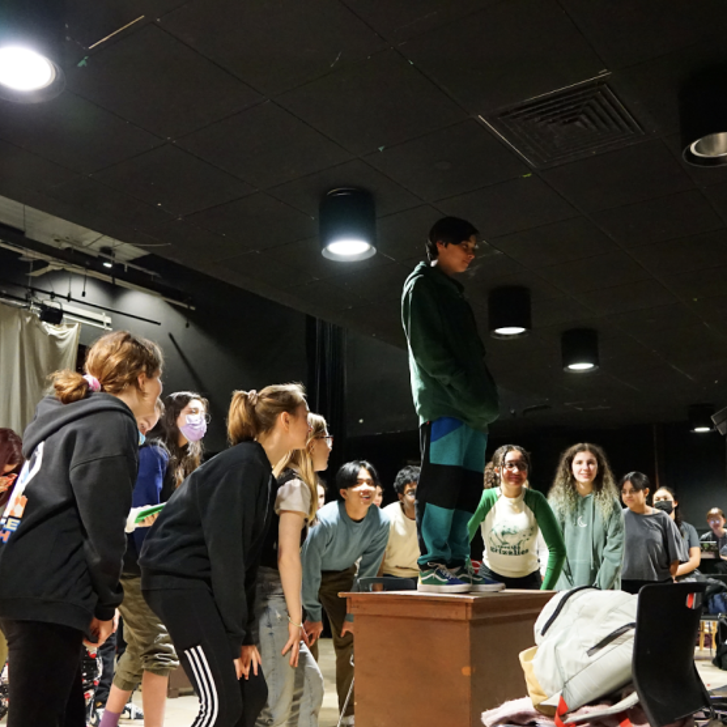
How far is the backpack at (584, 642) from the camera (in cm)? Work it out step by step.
Edge pixels: (574, 588), (574, 711)
Actual size ≈ 29.0 cm
Size in the image = 711 − 588 = 123 px
Focal length ≈ 810 px
Distance from the camera = focal length × actual size ÷ size in the image = 810 × 29.0 ÷ 123 = 191.0 cm
